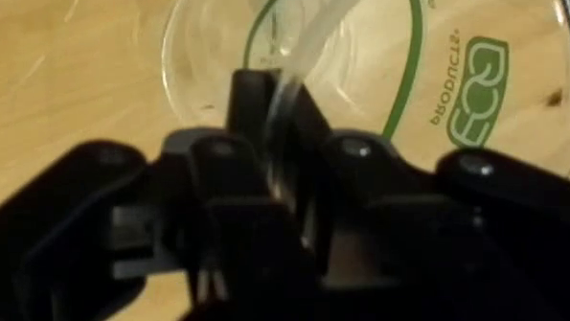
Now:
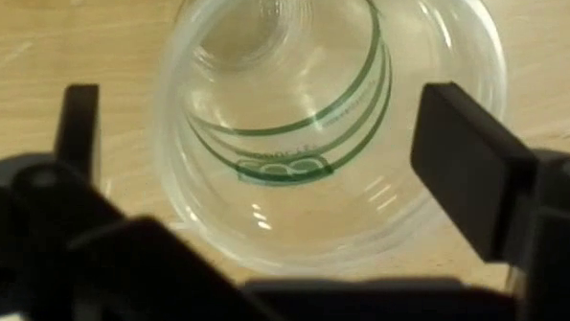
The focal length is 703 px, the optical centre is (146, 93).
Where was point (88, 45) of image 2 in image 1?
[85, 47]
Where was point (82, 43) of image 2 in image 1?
[81, 46]
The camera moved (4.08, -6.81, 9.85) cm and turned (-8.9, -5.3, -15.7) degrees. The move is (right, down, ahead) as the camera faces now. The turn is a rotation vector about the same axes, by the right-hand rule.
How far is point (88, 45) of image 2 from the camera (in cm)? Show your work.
Match in image 1: (85, 47)
Lens distortion: small
Without the rotation = (85, 47) rotated by (8.9, 5.3, 15.7) degrees = (179, -69)
Disparity in y = -69 - 45 = -114 px
Pixels from centre = -69 - 93 = -162 px
Depth = (focal length * move down - pixels from centre * move ahead) / disparity = (703 * (-6.81) - (-162) * 9.85) / (-114) = (-4787.43 - (-1595.7)) / (-114) = -3191.73 / (-114) = 28.0 cm
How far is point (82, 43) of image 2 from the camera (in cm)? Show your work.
Match in image 1: (81, 46)
Lens distortion: small
Without the rotation = (81, 46) rotated by (8.9, 5.3, 15.7) degrees = (175, -71)
Disparity in y = -71 - 43 = -114 px
Pixels from centre = -71 - 93 = -164 px
Depth = (focal length * move down - pixels from centre * move ahead) / disparity = (703 * (-6.81) - (-164) * 9.85) / (-114) = (-4787.43 - (-1615.4)) / (-114) = -3172.03 / (-114) = 27.8 cm
